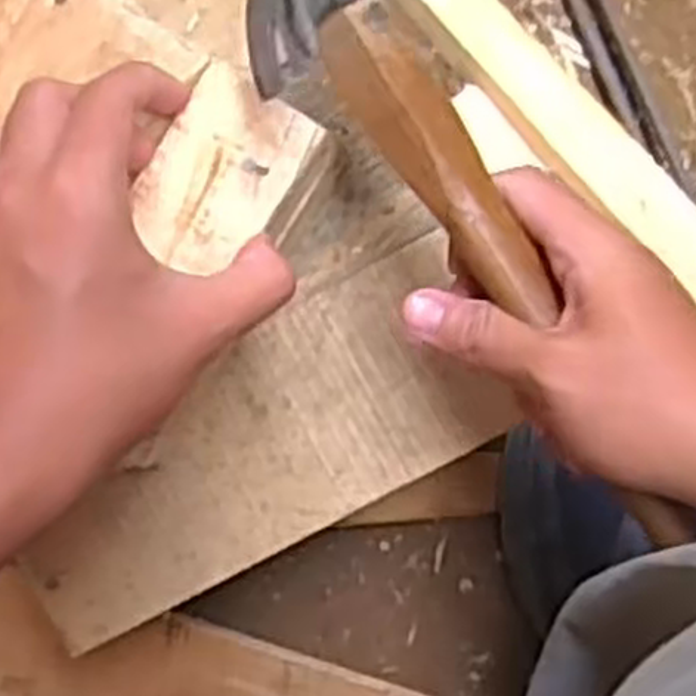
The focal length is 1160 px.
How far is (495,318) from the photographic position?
1.296ft

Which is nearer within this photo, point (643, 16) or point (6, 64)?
point (6, 64)

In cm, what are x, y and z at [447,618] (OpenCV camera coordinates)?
(4.9, 13.3, 56.7)

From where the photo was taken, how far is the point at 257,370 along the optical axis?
1.623 ft

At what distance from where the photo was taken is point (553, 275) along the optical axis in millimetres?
397

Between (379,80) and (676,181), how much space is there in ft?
0.85

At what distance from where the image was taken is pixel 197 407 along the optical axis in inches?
19.60

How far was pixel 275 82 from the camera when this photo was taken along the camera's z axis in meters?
0.38

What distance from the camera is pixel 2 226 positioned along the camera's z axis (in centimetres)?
35.5

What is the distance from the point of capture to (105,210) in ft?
1.18

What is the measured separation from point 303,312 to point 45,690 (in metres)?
0.27

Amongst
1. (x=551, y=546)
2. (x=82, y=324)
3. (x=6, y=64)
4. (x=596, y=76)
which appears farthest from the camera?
(x=596, y=76)

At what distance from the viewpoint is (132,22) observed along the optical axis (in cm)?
42.5

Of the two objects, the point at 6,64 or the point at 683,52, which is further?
the point at 683,52

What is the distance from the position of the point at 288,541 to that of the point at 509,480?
0.12 metres

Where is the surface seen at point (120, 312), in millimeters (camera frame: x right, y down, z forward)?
(-70, -11, 359)

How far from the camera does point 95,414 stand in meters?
0.35

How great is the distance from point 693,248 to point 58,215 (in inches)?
13.93

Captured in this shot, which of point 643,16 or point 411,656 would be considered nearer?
point 411,656

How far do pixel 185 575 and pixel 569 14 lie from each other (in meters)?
0.35

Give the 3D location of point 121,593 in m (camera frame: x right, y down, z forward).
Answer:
(-0.098, 0.107, 0.500)

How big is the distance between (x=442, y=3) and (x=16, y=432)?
342 mm

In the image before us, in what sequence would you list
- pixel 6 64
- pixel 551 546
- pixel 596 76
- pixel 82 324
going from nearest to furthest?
pixel 82 324
pixel 6 64
pixel 551 546
pixel 596 76
